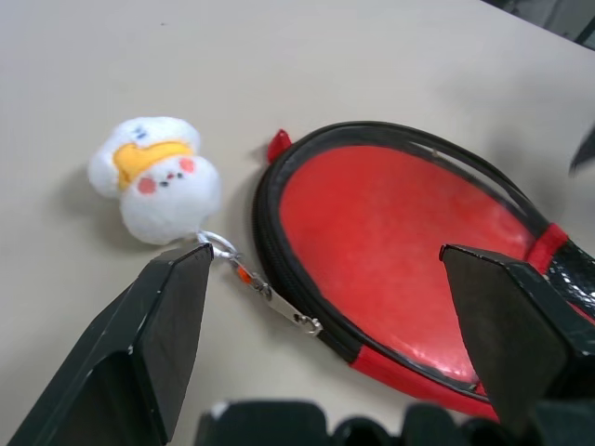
Comparing point [174, 287] and point [322, 359], the smaller distance from the camera belongs to point [174, 287].
From the lens, point [233, 272] is about 18.3 cm away.
Relative to the camera, point [479, 333] sits at a depth of 8.2 cm.
How much farther point [278, 144] is than point [516, 303] from the camera: 15.9 cm.
A string stretched from point [479, 333] to point [278, 144] would measure 17.3 cm.
Along the camera's viewing axis, point [148, 319] is 6.3 cm out.
